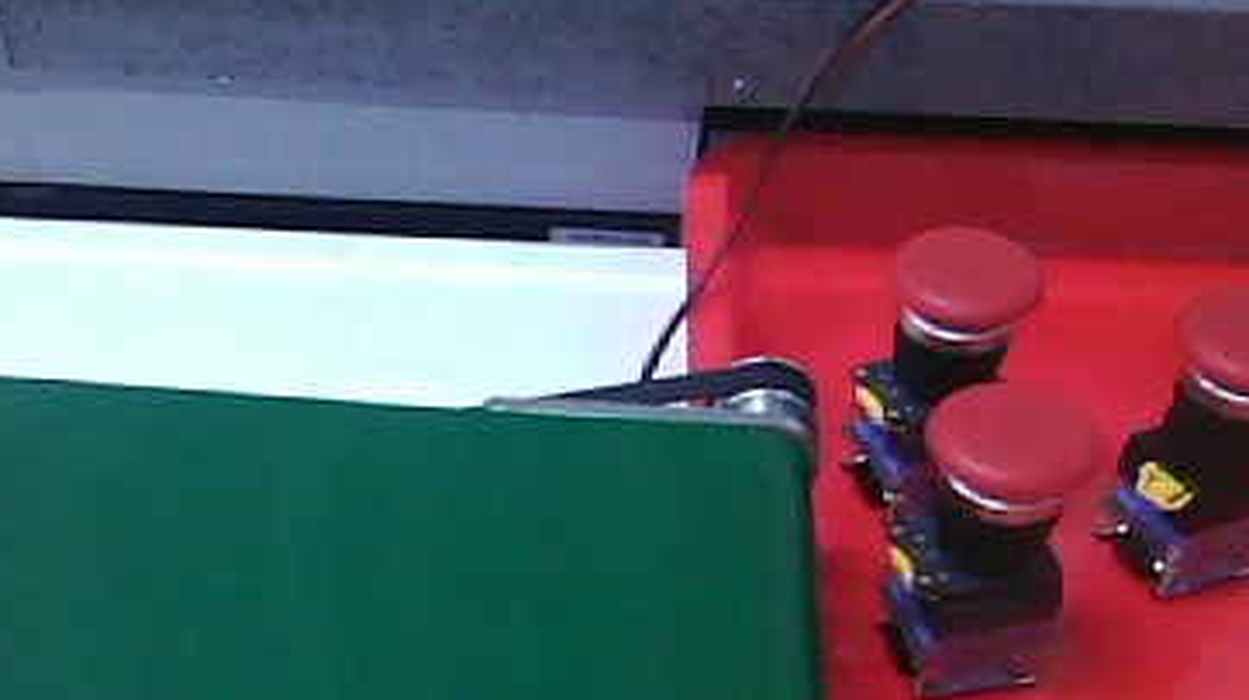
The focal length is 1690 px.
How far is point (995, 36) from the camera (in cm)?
49.4
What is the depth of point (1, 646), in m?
0.353
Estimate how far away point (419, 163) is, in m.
0.561
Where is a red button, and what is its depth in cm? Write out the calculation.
Position in the image: (964, 281)
Edge pixels: (895, 279), (1040, 279)
Apparent size = 1040 - 895 = 145 px
True size ≈ 3.5 cm
Depth = focal length × true size / apparent size = 1690 × 3.5 / 145 = 40.8 cm
